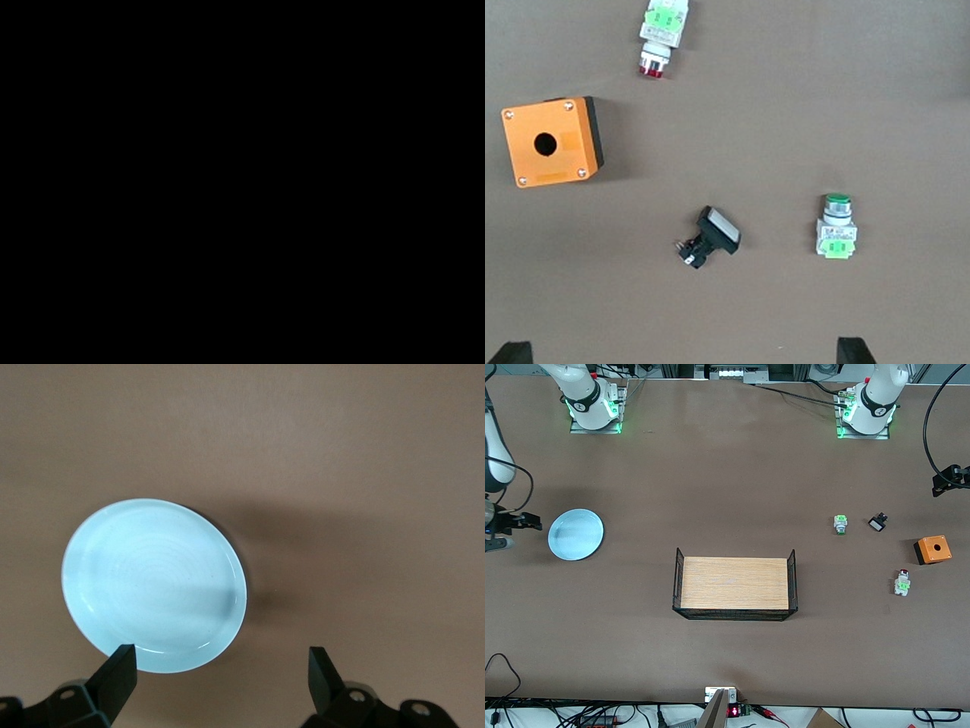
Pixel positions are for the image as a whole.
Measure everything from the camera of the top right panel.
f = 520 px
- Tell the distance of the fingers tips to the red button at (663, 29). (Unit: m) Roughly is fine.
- roughly 0.38 m
